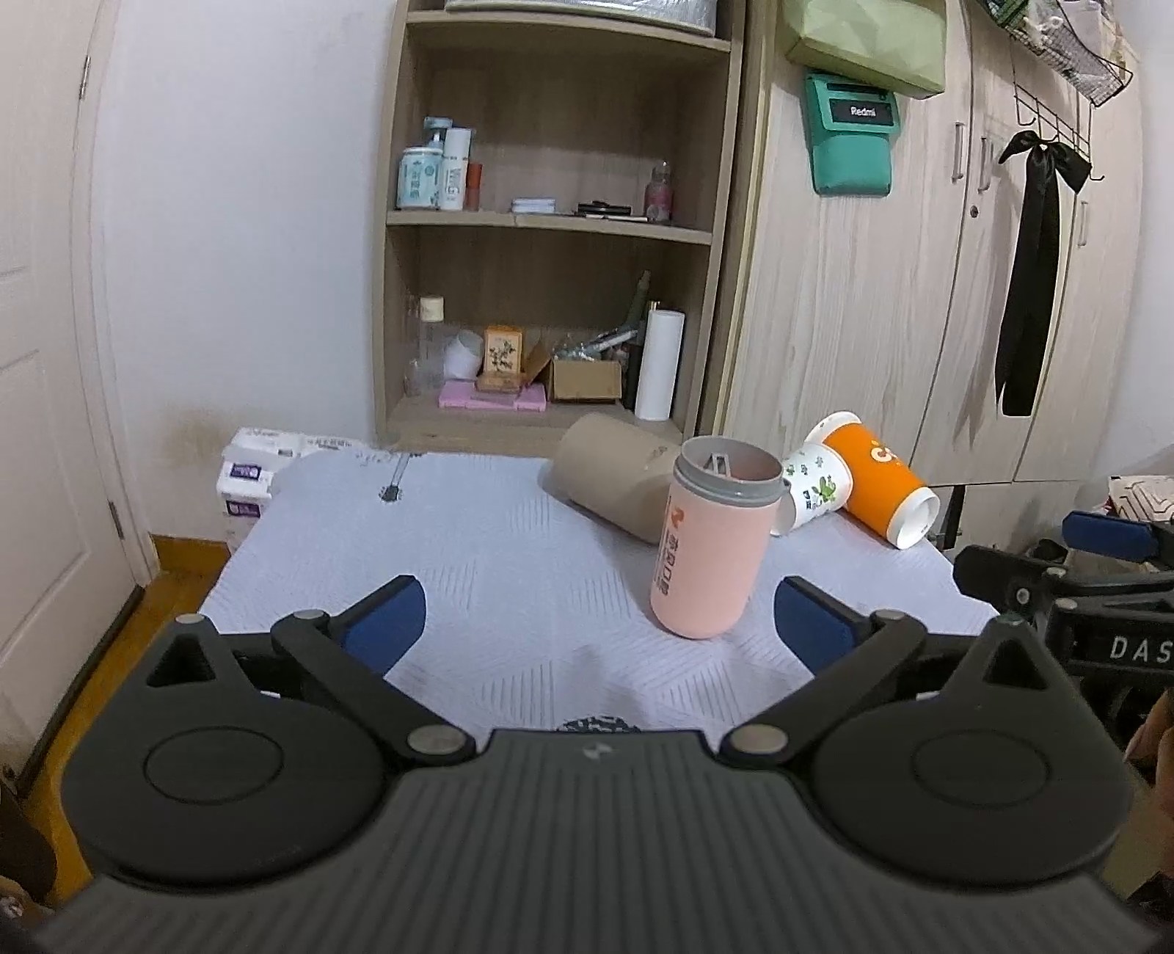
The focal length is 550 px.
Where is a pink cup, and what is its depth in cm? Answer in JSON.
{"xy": [727, 485], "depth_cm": 26.7}
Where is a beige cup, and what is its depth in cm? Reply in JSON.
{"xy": [613, 468], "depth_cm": 39.6}
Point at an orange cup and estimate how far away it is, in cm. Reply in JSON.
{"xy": [890, 501], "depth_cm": 42.5}
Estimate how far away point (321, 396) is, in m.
1.084
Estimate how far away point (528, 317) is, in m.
1.004
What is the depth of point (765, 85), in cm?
58.0
